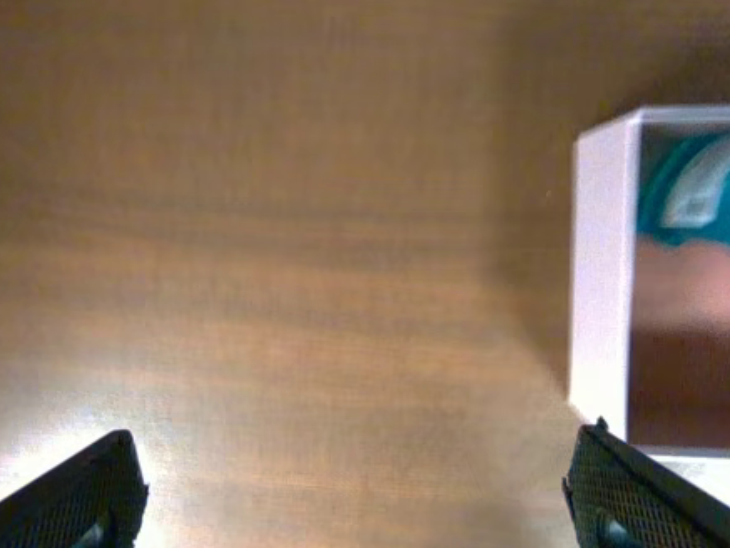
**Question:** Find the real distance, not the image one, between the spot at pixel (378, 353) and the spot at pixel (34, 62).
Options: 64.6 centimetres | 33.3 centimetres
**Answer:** 33.3 centimetres

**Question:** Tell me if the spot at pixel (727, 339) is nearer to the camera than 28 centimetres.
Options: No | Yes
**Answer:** No

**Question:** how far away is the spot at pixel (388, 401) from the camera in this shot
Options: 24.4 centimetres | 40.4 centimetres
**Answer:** 40.4 centimetres

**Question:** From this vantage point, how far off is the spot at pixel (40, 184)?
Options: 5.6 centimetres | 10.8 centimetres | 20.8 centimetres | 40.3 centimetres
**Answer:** 40.3 centimetres

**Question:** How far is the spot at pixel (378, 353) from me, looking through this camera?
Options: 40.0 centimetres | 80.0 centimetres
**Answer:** 40.0 centimetres

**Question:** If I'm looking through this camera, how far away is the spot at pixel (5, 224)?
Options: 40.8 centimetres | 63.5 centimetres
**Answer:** 40.8 centimetres

